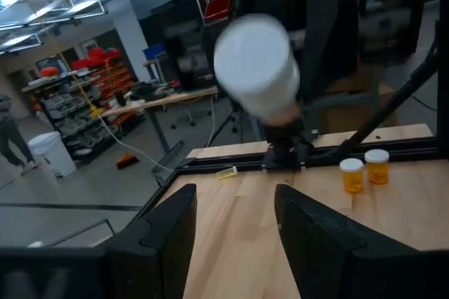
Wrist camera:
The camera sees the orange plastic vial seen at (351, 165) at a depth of 58.8 centimetres.
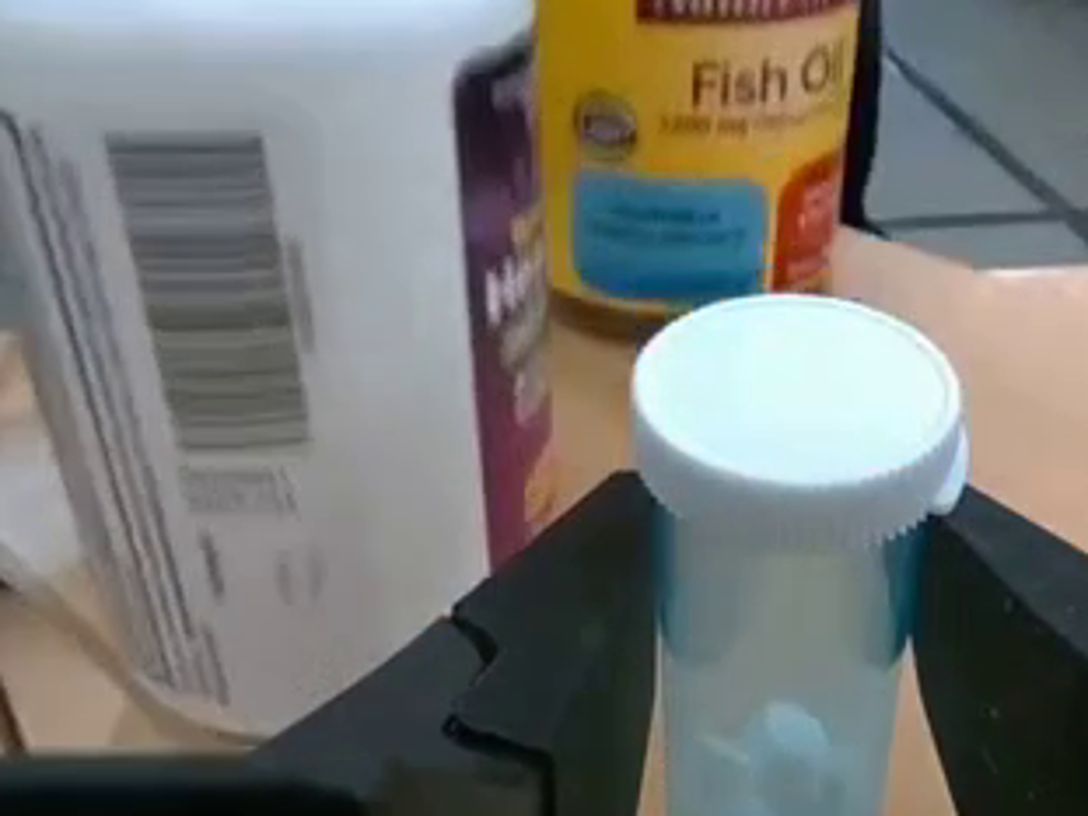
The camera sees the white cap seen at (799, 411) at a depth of 9.5 centimetres.
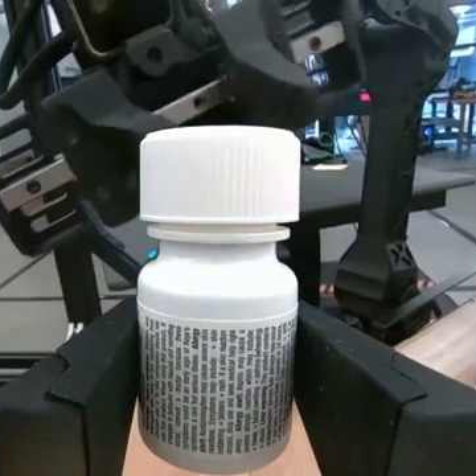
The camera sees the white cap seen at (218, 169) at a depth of 7.7 centimetres.
